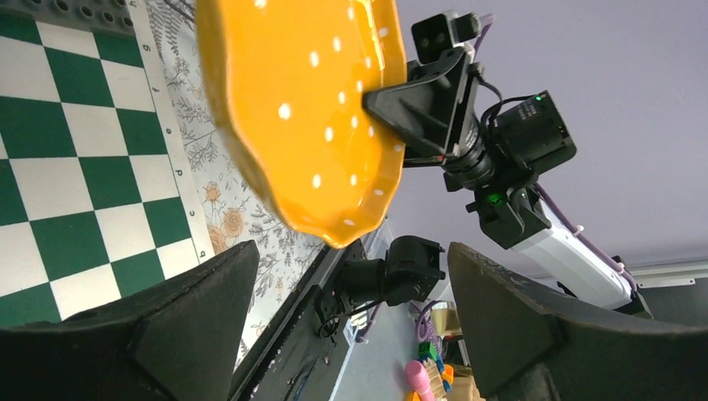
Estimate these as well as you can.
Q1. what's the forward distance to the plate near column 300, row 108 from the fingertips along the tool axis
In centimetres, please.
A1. 7.9 cm.

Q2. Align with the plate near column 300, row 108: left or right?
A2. Left.

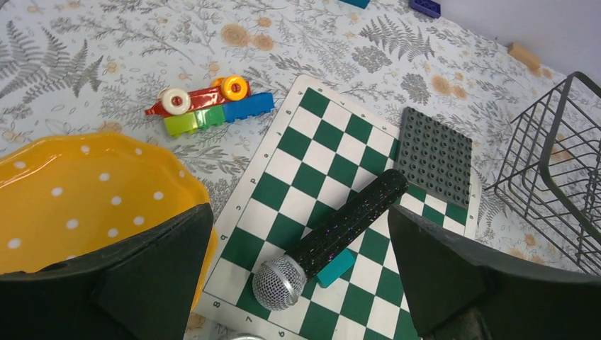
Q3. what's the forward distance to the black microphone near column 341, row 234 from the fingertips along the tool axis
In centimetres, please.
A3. 8.2 cm.

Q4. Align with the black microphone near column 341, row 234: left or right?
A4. Right.

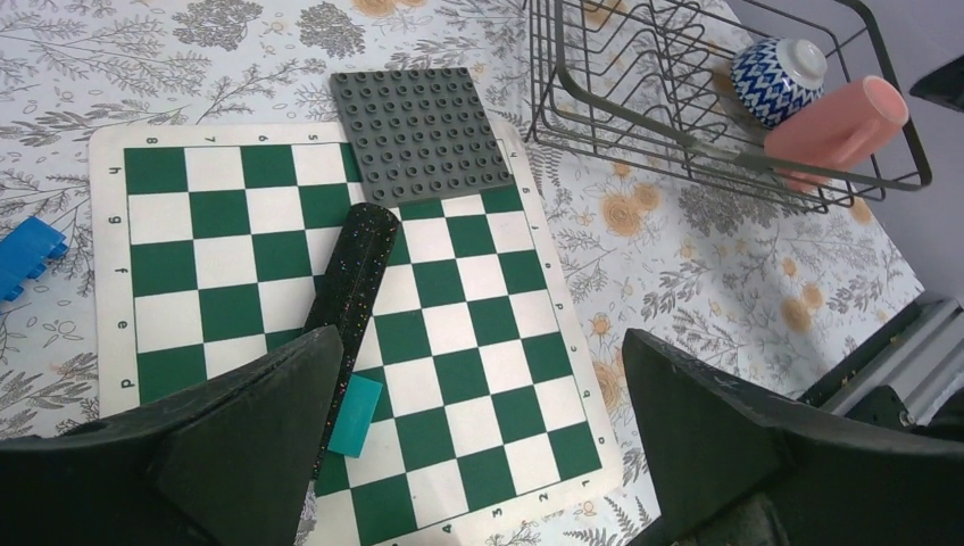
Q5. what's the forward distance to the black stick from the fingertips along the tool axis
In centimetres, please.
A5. 12.3 cm.

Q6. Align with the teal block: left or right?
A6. Left.

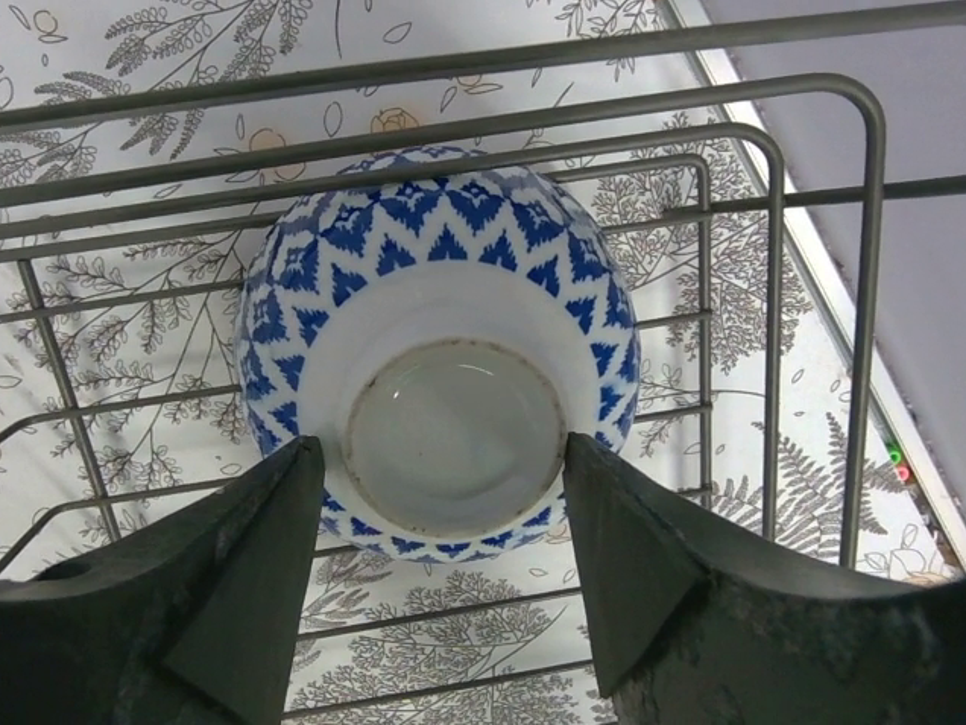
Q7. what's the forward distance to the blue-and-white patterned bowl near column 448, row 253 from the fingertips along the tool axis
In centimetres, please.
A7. 2.8 cm.

